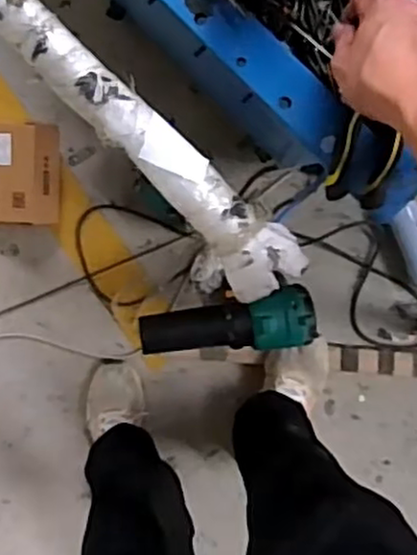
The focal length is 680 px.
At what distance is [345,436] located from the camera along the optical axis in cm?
140.1

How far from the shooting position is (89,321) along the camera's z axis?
1.373 metres

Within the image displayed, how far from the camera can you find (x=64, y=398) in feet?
4.552

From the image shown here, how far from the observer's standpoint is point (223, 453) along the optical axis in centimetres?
141.4

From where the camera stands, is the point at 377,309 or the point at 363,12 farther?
the point at 377,309

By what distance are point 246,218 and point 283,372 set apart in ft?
2.649

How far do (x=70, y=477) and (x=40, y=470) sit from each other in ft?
0.323

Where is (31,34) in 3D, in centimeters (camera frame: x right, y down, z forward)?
(-14.5, -19.8, 52.5)

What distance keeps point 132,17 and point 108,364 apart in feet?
2.243

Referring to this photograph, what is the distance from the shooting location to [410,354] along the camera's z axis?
139.2 centimetres

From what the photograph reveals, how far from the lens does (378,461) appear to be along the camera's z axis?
1421mm

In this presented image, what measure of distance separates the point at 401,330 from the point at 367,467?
0.269 metres

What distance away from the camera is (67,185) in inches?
53.02

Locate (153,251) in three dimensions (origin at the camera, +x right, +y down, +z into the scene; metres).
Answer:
(-0.110, -0.054, 1.367)

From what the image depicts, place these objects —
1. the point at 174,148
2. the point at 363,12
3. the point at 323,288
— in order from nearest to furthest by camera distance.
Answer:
the point at 363,12
the point at 174,148
the point at 323,288

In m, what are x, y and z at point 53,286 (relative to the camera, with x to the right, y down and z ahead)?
(-0.313, 0.016, 1.370)

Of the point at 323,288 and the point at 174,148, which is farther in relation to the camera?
the point at 323,288

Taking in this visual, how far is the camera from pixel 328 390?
54.84 inches

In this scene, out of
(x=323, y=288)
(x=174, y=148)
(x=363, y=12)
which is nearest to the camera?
(x=363, y=12)

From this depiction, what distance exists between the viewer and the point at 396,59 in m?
0.463

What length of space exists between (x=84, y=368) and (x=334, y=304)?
50.2cm

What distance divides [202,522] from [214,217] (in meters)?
1.005
